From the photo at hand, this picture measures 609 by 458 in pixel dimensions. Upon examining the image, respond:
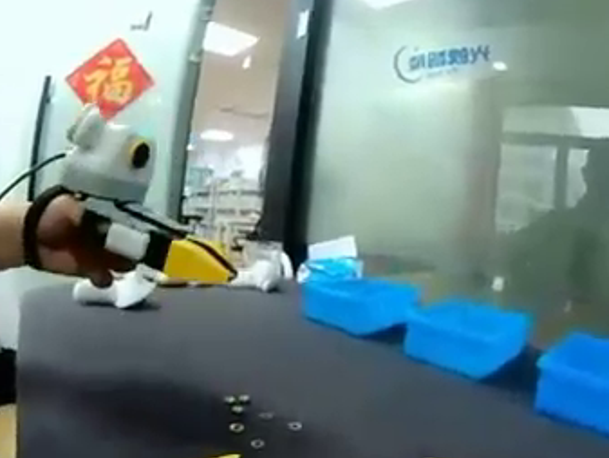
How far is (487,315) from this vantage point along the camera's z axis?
48.7 centimetres

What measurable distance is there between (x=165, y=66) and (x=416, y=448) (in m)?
1.95

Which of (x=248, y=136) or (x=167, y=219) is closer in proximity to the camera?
(x=167, y=219)

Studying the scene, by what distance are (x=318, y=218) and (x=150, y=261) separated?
78.2 cm

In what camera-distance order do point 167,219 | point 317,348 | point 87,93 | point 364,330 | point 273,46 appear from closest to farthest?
point 167,219
point 317,348
point 364,330
point 273,46
point 87,93

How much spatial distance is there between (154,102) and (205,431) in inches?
70.46

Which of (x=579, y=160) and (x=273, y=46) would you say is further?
(x=273, y=46)

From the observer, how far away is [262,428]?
0.830 ft

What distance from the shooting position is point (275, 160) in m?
1.08

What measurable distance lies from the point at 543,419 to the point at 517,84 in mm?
589

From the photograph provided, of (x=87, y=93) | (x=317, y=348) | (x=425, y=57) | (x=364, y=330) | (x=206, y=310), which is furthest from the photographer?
(x=87, y=93)

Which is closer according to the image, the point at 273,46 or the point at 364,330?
the point at 364,330

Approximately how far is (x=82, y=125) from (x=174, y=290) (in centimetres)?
46.3

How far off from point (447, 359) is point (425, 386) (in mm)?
60

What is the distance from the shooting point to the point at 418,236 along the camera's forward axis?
772 millimetres

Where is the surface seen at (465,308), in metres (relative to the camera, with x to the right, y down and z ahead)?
(0.231, 0.111, 0.508)

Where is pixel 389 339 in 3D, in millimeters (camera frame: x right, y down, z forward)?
(116, 149, 497)

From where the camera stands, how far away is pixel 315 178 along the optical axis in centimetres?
104.2

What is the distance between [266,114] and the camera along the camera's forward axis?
1.42 m

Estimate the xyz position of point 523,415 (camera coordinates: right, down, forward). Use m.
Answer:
(0.199, 0.165, 0.276)

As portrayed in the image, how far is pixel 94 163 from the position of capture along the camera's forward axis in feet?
0.88

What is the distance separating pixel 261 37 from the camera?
146.4 centimetres

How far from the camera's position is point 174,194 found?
1.83 metres
